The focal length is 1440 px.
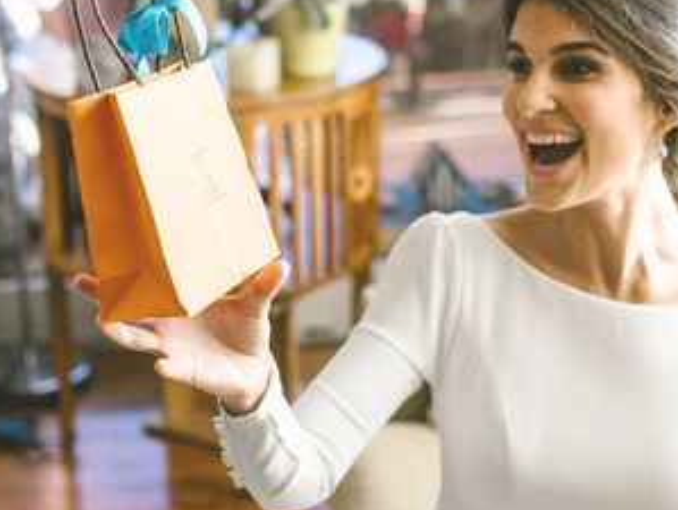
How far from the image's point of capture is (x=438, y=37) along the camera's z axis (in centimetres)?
367

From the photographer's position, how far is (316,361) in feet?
11.2

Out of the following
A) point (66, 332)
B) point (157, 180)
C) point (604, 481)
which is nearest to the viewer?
point (157, 180)

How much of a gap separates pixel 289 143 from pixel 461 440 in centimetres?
124

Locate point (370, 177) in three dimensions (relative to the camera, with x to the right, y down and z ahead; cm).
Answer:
(6, -15, 288)

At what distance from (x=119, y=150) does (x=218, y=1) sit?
2.04 metres

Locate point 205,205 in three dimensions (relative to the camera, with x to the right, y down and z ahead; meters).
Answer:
(-0.10, -0.04, 1.11)

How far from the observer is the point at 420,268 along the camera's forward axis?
156cm

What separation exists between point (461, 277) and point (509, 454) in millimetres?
191

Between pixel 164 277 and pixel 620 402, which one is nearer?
pixel 164 277

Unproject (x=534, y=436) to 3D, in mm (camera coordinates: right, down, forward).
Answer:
(198, 185, 1511)

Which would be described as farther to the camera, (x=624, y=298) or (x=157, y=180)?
(x=624, y=298)

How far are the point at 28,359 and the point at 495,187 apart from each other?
118cm

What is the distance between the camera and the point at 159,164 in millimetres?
1069

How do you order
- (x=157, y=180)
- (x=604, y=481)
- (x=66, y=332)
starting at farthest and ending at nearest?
(x=66, y=332), (x=604, y=481), (x=157, y=180)

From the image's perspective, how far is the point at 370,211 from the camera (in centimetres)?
291

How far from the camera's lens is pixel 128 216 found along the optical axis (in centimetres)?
111

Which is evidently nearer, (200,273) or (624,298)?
(200,273)

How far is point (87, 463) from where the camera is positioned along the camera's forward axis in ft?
9.88

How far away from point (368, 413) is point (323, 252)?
1.33 metres

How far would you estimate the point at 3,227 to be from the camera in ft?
11.4

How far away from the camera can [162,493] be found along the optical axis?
2899 mm

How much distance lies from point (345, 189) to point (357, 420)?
137 cm
